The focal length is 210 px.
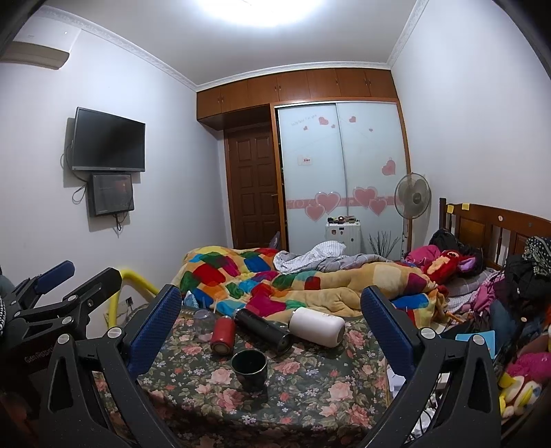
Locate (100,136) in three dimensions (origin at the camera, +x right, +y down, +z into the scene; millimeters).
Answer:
(-1170, -633, 1028)

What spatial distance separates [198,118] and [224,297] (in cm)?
246.1

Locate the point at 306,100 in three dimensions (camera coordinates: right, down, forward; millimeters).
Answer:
(439, -1486, 2135)

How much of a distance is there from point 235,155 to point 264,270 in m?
2.316

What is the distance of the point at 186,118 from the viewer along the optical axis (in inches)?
88.11

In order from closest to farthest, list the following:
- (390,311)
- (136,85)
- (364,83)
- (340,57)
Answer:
(390,311) < (136,85) < (340,57) < (364,83)

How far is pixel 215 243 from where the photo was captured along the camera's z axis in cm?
298.5

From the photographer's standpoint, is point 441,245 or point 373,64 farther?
point 373,64

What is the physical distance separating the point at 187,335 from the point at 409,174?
2032 millimetres

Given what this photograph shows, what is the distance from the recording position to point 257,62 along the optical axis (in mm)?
1943

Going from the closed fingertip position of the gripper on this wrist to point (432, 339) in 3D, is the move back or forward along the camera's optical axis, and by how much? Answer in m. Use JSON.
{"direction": "back", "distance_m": 0.065}

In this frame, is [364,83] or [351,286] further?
[364,83]

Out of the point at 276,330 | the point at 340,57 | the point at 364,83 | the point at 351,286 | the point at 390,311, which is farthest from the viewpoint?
the point at 364,83

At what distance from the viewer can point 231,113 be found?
2442 millimetres

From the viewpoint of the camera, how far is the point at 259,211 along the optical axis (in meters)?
3.152

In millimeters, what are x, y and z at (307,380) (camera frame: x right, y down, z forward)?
(86, 338, 379)

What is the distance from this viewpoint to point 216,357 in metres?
0.473

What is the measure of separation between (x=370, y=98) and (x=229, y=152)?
217.8 centimetres

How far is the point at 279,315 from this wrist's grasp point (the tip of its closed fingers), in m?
0.713

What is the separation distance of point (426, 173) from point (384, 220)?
29.40 inches

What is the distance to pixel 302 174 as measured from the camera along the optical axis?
92.13 inches

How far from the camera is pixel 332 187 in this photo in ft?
7.479

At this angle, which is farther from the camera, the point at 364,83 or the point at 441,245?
the point at 364,83

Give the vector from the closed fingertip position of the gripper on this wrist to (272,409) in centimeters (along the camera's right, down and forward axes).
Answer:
(0.6, 32.4, 18.0)

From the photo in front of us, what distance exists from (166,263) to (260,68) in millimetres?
2492

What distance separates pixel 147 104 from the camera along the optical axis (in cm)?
153.5

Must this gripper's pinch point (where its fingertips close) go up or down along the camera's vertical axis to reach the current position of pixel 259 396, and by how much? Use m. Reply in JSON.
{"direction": "down", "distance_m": 0.319}
